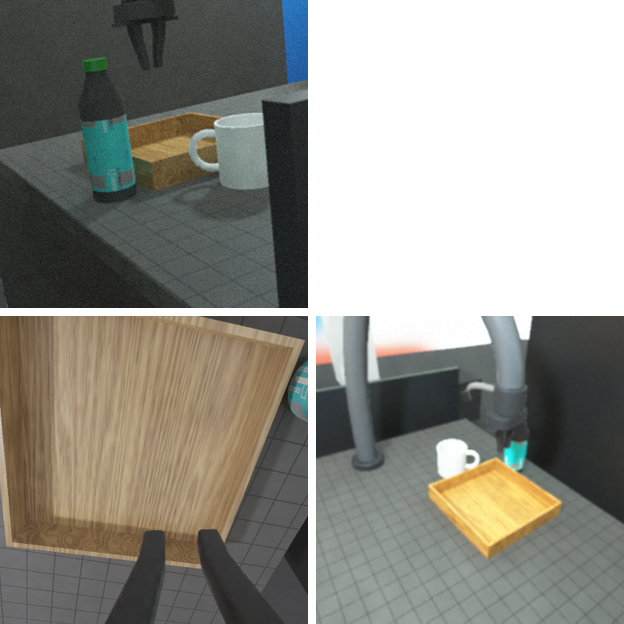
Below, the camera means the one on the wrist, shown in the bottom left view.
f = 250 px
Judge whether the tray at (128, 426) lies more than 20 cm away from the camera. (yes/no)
yes
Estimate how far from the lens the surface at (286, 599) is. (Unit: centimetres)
about 152.7 cm
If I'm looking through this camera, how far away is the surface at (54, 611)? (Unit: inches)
about 14.4 in
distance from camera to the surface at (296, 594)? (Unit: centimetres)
about 150.8 cm
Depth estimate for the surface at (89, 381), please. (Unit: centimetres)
about 22.2 cm
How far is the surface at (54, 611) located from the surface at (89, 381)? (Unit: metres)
about 0.328 m
